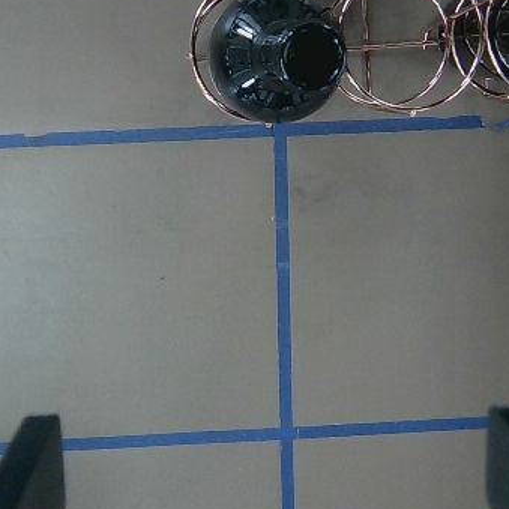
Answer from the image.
wrist cam up-down from the gripper axis to the bottle seen at column 277, row 48 = Up by 9.5 centimetres
the bottle seen at column 277, row 48 left/right of gripper = Right
the bottle seen at column 277, row 48 depth (from camera) = 27.0 centimetres
